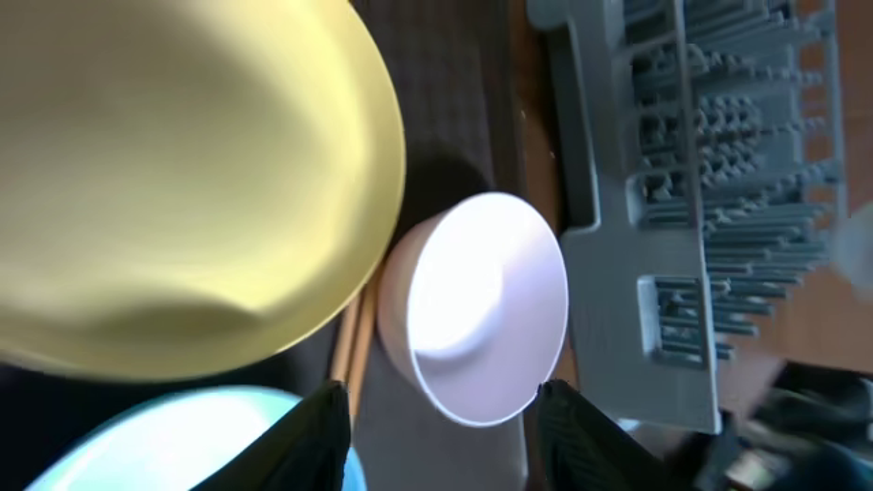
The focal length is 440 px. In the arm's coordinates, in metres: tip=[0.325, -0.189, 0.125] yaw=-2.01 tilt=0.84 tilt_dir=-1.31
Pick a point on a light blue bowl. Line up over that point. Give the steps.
Light blue bowl: at (161, 448)
Where the gripper would land: (248, 332)
Offset right in the image: about -0.031 m
Offset up in the image: about -0.041 m
Image right, in the arm's axes = (cos(yaw), sin(yaw)) = (cos(-2.01), sin(-2.01)) = (-0.425, -0.905)
Image up, in the arm's axes = (-sin(yaw), cos(yaw)) = (0.905, -0.425)
Move = offset right * image right + offset up * image up = -0.031 * (-0.425, -0.905) + (-0.041) * (0.905, -0.425) = (-0.024, 0.045) m
New position = tip + move = (0.325, -0.189) + (-0.024, 0.045) = (0.301, -0.144) m
Length of the move = sqrt((-0.024)^2 + 0.045^2) = 0.051 m
Lined up before moving (within 0.02 m)? 0.051 >= 0.02, so no
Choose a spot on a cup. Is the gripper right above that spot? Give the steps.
Cup: at (474, 300)
Where the gripper would land: (248, 332)
Offset right in the image: about 0.139 m
Offset up in the image: about 0.008 m
Image right, in the arm's axes = (cos(yaw), sin(yaw)) = (cos(-2.01), sin(-2.01)) = (-0.425, -0.905)
Image up, in the arm's axes = (-sin(yaw), cos(yaw)) = (0.905, -0.425)
Move = offset right * image right + offset up * image up = 0.139 * (-0.425, -0.905) + 0.008 * (0.905, -0.425) = (-0.052, -0.129) m
New position = tip + move = (0.325, -0.189) + (-0.052, -0.129) = (0.273, -0.318) m
Length of the move = sqrt((-0.052)^2 + (-0.129)^2) = 0.139 m
Lined up (within 0.02 m)? 0.139 >= 0.02, so no
